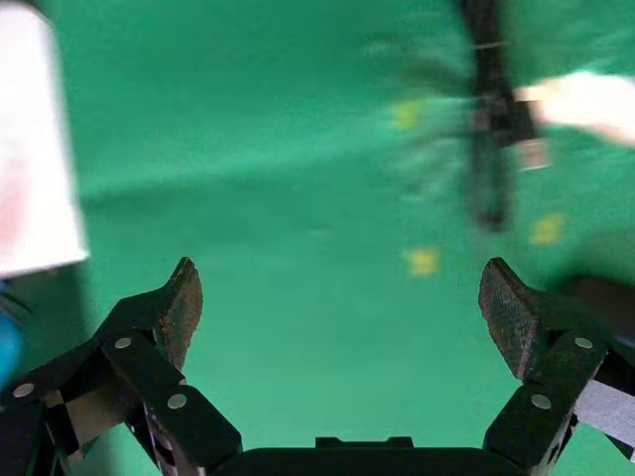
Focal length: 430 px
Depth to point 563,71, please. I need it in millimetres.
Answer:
~213 millimetres.
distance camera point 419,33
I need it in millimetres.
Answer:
~219 millimetres.
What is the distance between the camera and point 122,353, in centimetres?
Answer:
~9.4 centimetres.
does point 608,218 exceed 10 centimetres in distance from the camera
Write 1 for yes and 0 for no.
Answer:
1
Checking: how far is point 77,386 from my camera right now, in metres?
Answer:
~0.091 metres.
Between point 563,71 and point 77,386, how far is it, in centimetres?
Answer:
~23.9 centimetres.
